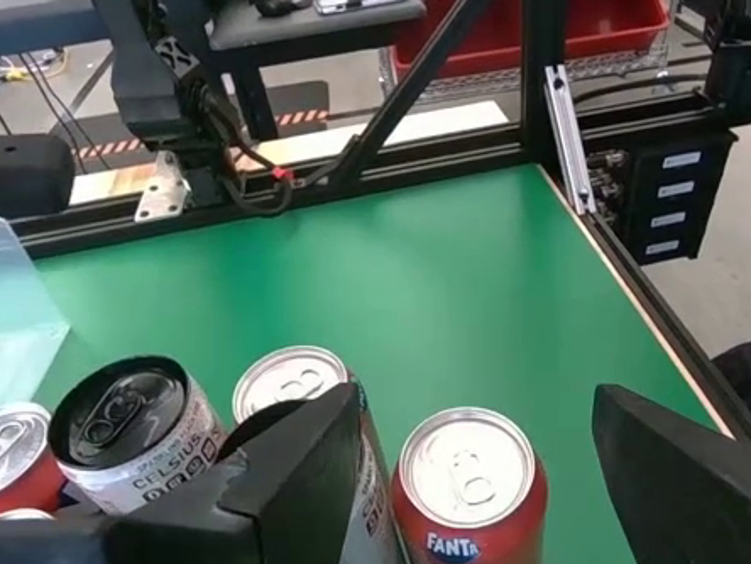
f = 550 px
Let me know the depth of the red can at (x=464, y=492).
Options: 210 mm | 116 mm
Answer:
210 mm
